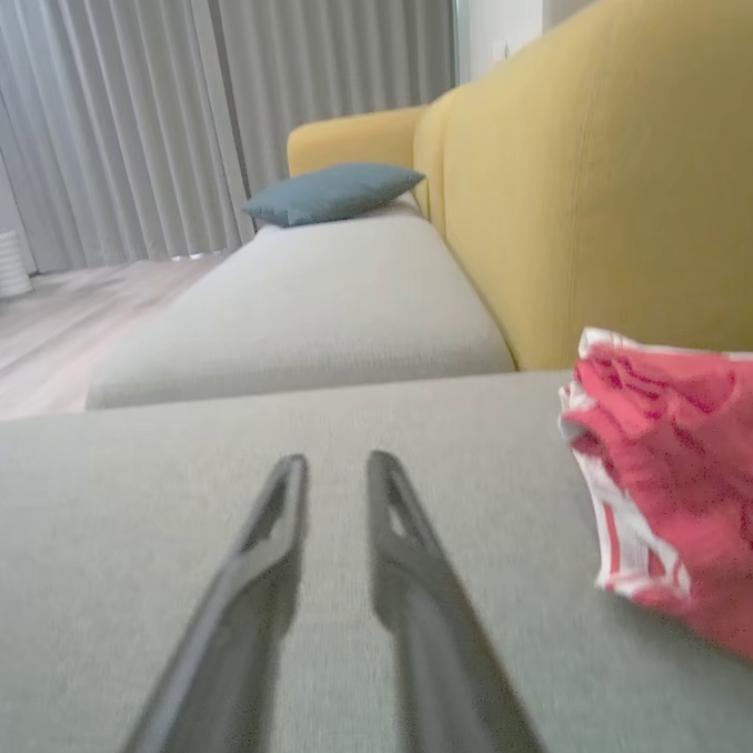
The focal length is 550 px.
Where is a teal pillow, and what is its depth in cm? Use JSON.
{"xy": [327, 196], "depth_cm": 166.2}
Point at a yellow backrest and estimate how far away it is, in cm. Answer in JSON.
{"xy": [663, 168], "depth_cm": 47.8}
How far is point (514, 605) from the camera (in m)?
0.231
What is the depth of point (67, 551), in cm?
30.4
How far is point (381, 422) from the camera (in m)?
0.391
